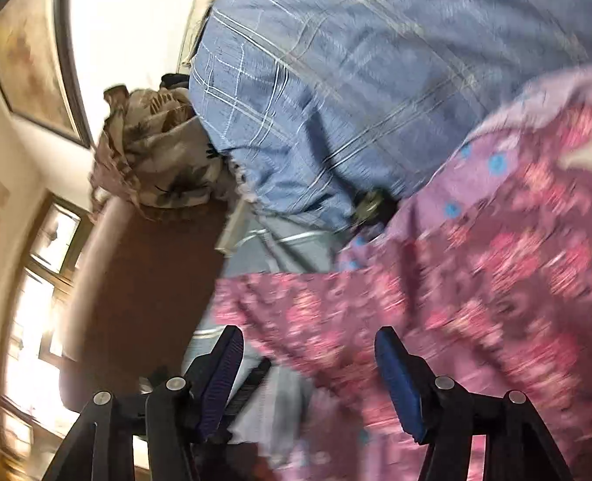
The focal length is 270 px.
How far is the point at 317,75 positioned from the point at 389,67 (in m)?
0.104

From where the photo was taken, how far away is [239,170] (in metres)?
0.637

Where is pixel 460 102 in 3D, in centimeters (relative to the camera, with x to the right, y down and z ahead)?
(17.3, -15.2, 22.0)

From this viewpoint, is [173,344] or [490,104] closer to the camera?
[490,104]

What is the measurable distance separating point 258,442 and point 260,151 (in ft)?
1.632

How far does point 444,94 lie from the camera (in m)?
0.226

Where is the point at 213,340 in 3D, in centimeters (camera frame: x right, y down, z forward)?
(-16.2, 19.3, 48.0)

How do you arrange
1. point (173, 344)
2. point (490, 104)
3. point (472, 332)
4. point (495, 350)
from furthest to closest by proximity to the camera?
point (173, 344) > point (490, 104) > point (472, 332) > point (495, 350)

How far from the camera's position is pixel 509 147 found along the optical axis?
0.190 meters

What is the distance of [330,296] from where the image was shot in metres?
0.377

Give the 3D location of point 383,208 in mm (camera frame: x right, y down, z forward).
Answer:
(129, -49, 384)

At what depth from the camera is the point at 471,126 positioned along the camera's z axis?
232mm

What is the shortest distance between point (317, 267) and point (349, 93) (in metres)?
0.267

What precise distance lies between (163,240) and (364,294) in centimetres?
50.4

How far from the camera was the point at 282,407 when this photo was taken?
0.335 m

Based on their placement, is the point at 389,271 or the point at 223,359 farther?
the point at 389,271

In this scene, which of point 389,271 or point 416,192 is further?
point 416,192

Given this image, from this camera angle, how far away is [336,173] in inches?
16.00

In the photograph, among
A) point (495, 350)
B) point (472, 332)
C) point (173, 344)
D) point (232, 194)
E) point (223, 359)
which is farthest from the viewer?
point (232, 194)

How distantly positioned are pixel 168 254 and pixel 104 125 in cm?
37.8

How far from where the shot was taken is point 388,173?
1.168 ft

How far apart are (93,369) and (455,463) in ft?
2.299

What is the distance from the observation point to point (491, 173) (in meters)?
0.214
